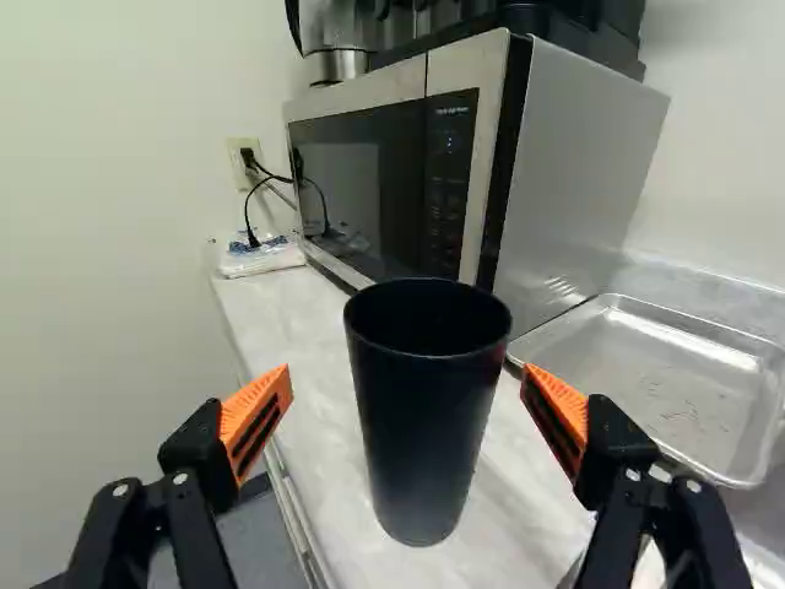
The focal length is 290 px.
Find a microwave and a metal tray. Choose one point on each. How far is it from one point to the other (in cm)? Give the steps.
Microwave: pixel (483, 162), depth: about 24.1 cm
Metal tray: pixel (699, 383), depth: about 34.7 cm
Gap in the image plane: about 36.2 cm
Depth gap = 34.7 - 24.1 = 10.6 cm
Straight-line distance = sqrt(gap in the image plane^2 + depth gap^2) = sqrt(36.2^2 + 10.6^2) = 37.7 cm
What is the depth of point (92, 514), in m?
0.092
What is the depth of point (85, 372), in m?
0.670
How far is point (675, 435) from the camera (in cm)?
28.0
